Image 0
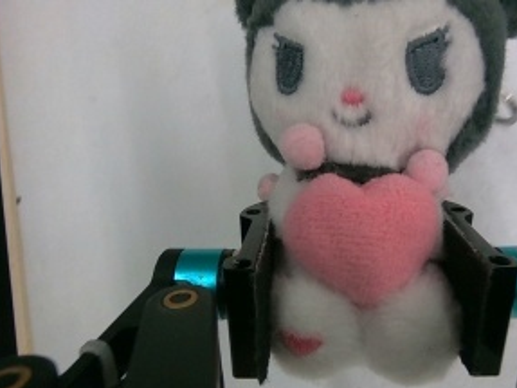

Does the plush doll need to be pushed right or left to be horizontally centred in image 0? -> left
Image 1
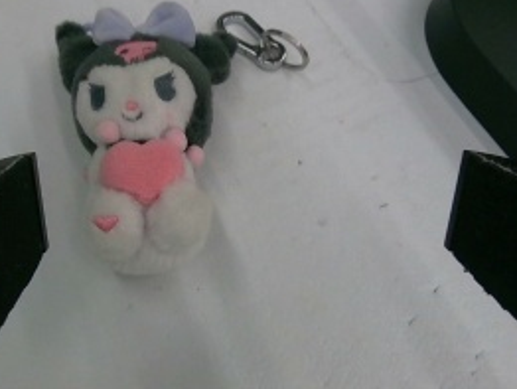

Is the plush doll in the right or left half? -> left
